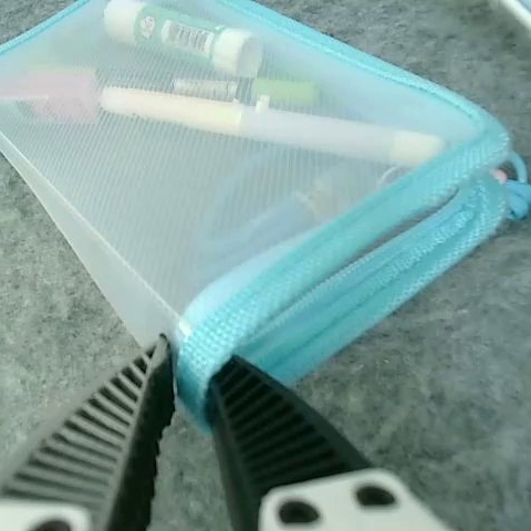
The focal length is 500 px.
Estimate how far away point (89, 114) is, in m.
0.200
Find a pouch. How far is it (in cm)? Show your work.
Pixel: (258, 185)
Opposite edges: (81, 261), (355, 51)
Span in pixels = √((355 - 81)² + (261 - 51)²) = 345 px
Real span ≈ 13.0 cm
Distance = focal length · real span / span in pixels = 500 · 13.0 / 345 = 18.8 cm
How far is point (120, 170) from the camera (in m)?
0.183
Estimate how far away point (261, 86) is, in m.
0.192
